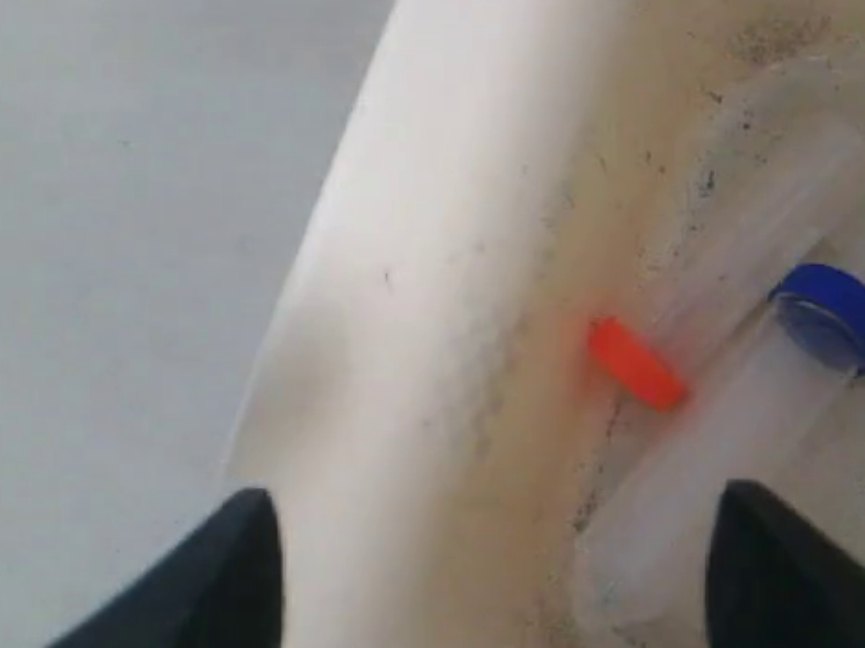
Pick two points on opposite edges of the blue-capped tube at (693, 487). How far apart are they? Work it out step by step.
Real size: about 13.9 cm
Endpoints: (580, 625), (861, 283)
Size in the image = sqrt((861 - 580)^2 + (625 - 283)^2) = 443 px
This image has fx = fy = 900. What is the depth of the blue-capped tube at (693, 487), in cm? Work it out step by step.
Depth = focal length * real size / size in the image = 900 * 13.9 / 443 = 28.2 cm
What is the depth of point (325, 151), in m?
0.427
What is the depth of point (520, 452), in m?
0.288
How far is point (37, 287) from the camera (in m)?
0.519
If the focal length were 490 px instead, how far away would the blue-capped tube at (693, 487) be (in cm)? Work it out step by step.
Depth = focal length * real size / size in the image = 490 * 13.9 / 443 = 15.4 cm
